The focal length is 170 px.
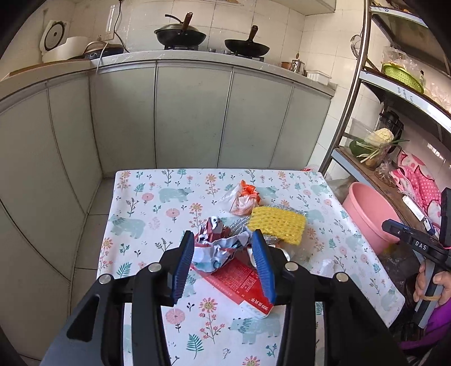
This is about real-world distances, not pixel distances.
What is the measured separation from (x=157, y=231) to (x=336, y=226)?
35.2 centimetres

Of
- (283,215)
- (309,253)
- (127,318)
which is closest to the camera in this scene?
(127,318)

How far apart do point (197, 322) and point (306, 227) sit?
0.823 ft

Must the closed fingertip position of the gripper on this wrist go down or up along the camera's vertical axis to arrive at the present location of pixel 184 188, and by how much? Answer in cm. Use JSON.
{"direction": "up", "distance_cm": 4.0}

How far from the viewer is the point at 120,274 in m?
0.180

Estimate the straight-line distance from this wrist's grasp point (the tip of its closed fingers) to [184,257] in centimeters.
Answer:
4.6

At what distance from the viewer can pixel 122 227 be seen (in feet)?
0.770

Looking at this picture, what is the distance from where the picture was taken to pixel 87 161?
2.297 feet

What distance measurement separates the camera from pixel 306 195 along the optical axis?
380 millimetres

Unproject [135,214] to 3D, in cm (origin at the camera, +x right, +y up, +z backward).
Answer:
(-14.9, -3.8, -26.2)

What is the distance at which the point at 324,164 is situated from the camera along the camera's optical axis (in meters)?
0.711

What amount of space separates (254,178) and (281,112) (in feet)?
2.683

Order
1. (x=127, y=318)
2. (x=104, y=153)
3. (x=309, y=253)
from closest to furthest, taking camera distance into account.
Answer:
1. (x=127, y=318)
2. (x=309, y=253)
3. (x=104, y=153)

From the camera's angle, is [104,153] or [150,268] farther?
[104,153]

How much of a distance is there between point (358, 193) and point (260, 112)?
2.448 feet

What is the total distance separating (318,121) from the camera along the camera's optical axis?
107.1 centimetres

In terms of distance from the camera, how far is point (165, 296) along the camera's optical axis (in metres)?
0.063

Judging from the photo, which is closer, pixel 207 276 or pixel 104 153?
pixel 207 276

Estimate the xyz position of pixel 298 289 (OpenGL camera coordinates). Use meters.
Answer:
(0.031, -0.042, -0.060)

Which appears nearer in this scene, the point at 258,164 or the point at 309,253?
the point at 309,253

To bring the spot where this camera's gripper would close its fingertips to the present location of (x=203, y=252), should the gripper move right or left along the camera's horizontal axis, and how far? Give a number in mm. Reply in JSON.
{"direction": "left", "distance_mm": 19}

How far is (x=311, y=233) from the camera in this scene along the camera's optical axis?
294mm

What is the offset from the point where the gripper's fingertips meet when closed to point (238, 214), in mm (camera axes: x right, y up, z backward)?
(24, -5, -170)

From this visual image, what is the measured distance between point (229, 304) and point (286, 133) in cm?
113.8

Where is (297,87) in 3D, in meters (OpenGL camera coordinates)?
(0.455, 0.654, -0.872)

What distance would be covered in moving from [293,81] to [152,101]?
0.823 meters

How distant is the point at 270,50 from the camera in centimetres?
111.4
